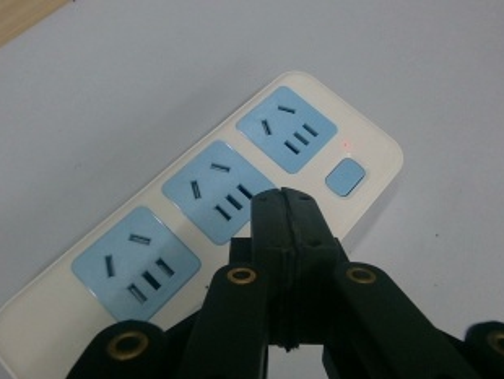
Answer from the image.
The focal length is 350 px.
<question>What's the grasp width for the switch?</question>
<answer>0.5 in.</answer>
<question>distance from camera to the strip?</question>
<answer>5.1 in.</answer>
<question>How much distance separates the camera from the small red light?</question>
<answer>6.1 in.</answer>
